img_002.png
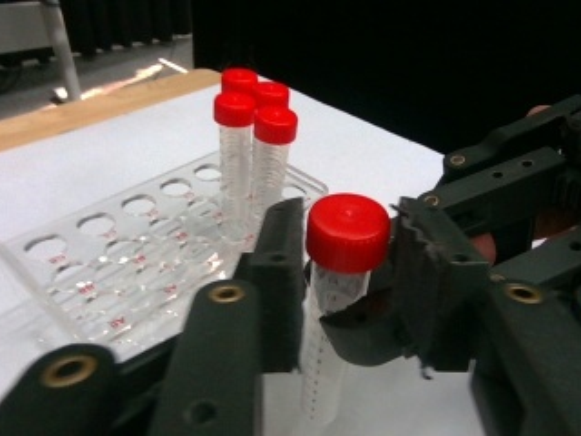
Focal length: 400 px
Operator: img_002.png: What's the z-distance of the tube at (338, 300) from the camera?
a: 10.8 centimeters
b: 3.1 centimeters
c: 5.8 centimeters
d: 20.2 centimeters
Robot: a
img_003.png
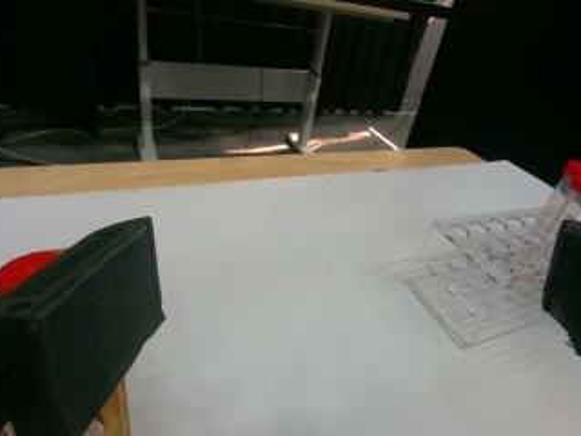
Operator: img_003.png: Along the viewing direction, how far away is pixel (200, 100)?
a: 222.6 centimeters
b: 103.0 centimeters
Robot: a
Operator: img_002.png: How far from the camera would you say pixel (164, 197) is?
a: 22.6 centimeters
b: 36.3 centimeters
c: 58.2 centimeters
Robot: a
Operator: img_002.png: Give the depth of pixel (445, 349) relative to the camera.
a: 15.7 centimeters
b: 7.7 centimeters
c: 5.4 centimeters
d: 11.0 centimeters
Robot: b
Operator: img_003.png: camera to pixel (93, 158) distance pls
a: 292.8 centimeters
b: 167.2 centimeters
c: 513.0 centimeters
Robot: b
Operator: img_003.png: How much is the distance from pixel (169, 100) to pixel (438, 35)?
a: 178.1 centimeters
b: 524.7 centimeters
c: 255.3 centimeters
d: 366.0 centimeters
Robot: a
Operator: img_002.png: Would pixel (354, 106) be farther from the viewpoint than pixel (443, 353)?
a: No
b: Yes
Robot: b
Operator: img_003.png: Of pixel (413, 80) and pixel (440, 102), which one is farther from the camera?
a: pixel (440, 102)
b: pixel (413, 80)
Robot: b
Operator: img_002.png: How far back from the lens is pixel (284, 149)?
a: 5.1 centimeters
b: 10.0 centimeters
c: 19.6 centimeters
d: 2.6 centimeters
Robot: c
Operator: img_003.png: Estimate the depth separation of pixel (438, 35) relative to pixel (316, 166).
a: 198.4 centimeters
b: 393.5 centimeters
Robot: a
